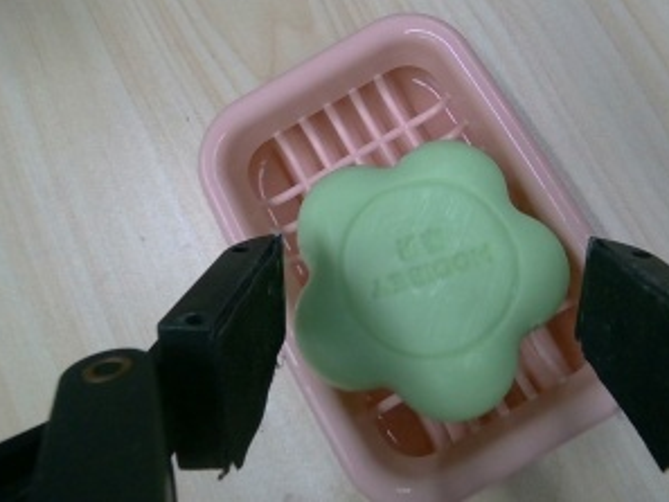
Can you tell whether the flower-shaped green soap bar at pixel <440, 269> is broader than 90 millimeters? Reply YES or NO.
NO

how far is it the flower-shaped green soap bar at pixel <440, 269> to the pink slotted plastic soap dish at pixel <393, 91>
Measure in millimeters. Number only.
61

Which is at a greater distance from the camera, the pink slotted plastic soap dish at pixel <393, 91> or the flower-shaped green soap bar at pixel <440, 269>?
pink slotted plastic soap dish

